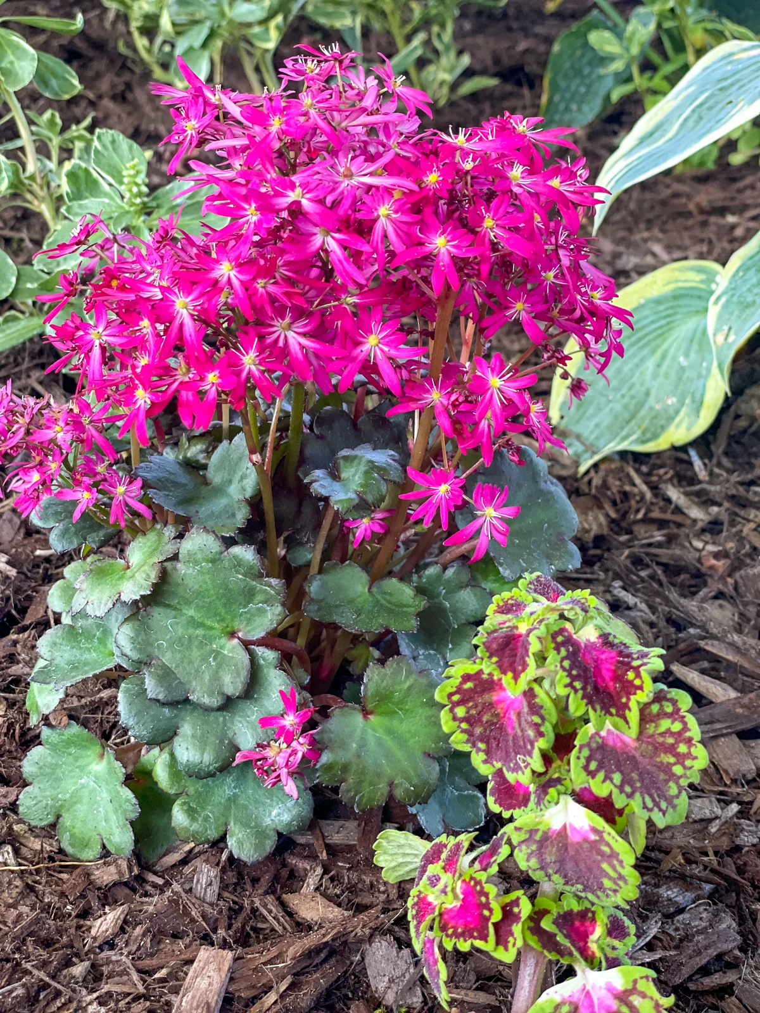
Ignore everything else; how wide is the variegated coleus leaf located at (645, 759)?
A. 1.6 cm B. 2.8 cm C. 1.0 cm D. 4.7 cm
D.
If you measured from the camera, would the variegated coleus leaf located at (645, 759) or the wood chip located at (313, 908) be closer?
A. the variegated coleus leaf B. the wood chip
A.
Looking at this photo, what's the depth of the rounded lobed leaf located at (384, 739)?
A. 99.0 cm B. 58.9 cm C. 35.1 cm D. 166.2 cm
B.
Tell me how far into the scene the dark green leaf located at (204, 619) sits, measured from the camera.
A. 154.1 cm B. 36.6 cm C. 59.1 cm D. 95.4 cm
C.
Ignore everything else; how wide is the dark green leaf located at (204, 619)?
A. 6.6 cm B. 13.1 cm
A.
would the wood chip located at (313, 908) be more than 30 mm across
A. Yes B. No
B.
